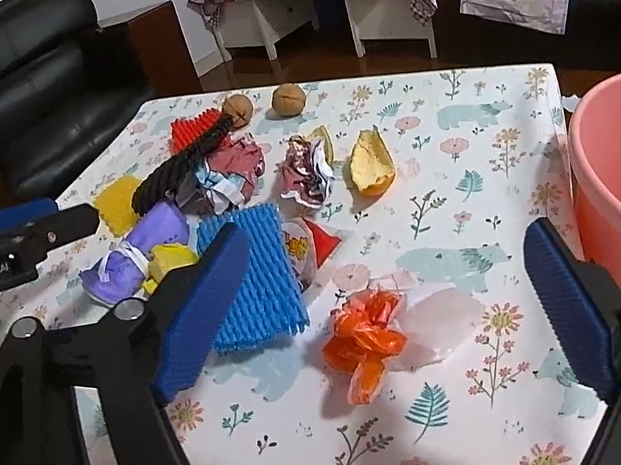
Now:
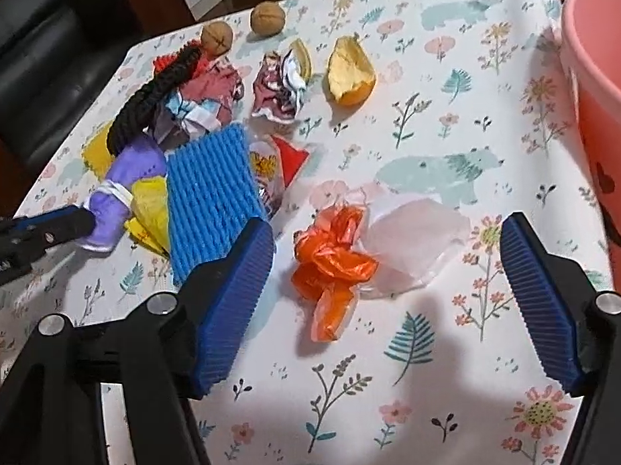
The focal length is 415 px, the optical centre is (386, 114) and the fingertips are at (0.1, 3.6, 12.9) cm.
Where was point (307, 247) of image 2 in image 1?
[346, 324]
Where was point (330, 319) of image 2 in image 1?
[365, 386]
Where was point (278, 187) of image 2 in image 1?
[310, 267]
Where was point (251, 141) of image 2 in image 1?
[282, 221]
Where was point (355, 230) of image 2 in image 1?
[390, 311]
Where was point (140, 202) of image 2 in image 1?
[162, 264]
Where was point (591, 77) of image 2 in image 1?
[592, 186]
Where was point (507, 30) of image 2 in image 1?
[516, 136]
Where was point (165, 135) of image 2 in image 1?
[186, 201]
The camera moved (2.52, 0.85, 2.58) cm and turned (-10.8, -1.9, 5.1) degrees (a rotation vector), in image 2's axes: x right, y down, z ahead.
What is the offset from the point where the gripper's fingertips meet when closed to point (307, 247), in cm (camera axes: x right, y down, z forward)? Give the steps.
Same point in image 1: (346, 324)
Lens distortion: large, but it mostly cancels out here
With the camera's turn undone = (346, 324) rotated by (10.8, 1.9, -5.1) degrees = (376, 235)
Disparity in x = 376 − 307 = 69 px
Pixels from centre = 376 − 386 = -10 px
Depth = (focal length × move right − pixels from centre × move ahead) / disparity = (415 × 2.52 − (-10) × 2.58) / 69 = (1045.8 − (-25.8)) / 69 = 1071.6 / 69 = 15.5 cm
Right of the camera ≈ -3.2 cm
Down from the camera ≈ 5.2 cm
Offset = (right, down, depth) − fingertips = (-3.2, 5.2, 15.5) − (0.1, 3.6, 12.9) = (-3.3, 1.6, 2.6) cm
Would closing now pinch that exact spot? no
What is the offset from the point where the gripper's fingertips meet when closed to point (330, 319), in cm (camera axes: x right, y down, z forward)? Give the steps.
Same point in image 1: (365, 386)
Lens distortion: too large to triangulate
Depth ≈ 13.2 cm
Right of the camera ≈ -2.0 cm
Down from the camera ≈ 7.2 cm
Offset = (right, down, depth) − fingertips = (-2.0, 7.2, 13.2) − (0.1, 3.6, 12.9) = (-2.1, 3.6, 0.3) cm
Would closing now pinch that exact spot? no
